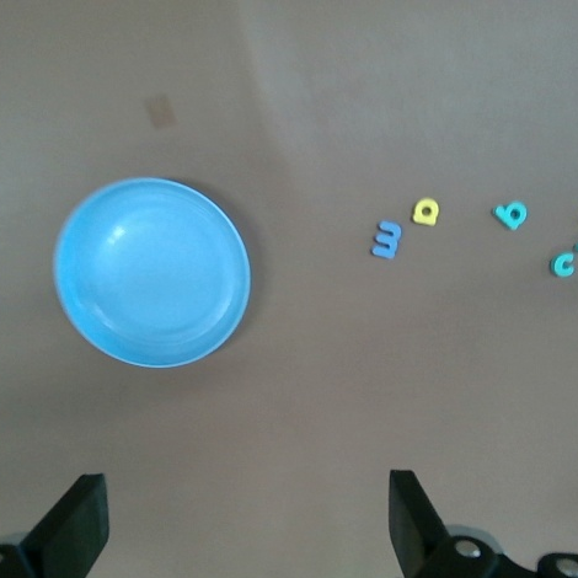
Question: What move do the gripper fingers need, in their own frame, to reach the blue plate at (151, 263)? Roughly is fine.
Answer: Left 126 mm, up 71 mm, forward 347 mm.

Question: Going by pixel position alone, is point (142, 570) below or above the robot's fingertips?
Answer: Below.

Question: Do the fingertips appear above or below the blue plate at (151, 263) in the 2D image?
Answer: Below.

